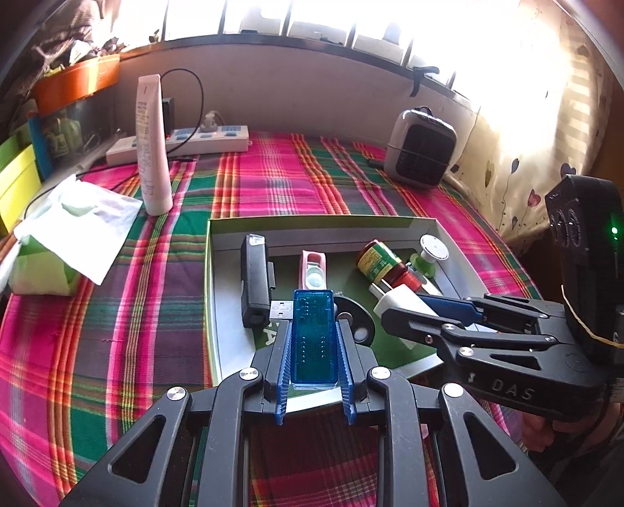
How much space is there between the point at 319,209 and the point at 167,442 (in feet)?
0.856

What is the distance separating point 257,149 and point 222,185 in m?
0.139

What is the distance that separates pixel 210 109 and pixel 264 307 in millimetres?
491

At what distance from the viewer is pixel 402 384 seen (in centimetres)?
7.1

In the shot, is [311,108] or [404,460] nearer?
[404,460]

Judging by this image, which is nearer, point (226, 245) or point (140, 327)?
point (140, 327)

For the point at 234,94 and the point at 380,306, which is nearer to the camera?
the point at 380,306

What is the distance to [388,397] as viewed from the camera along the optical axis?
0.065m

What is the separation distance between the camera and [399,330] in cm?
14.0

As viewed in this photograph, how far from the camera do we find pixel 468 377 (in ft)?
0.249

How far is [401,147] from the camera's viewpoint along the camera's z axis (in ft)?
1.102

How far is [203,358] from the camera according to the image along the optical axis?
138mm

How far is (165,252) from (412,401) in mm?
210

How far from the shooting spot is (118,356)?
0.119m

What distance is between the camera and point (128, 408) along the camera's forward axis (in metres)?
0.099

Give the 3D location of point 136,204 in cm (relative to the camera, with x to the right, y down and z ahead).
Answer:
(-19.6, -6.8, 21.1)

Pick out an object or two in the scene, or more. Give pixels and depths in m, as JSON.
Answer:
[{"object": "shallow green-floored tray", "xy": [312, 226], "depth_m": 0.208}, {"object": "translucent blue USB stick", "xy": [312, 351], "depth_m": 0.113}, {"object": "white charger plug", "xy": [394, 302], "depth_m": 0.150}, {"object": "white tube", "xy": [152, 148], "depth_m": 0.163}, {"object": "black box", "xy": [256, 281], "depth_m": 0.156}, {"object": "pink clip", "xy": [314, 269], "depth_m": 0.178}]

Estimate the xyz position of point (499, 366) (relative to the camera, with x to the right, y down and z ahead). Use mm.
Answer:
(74, 39, 66)
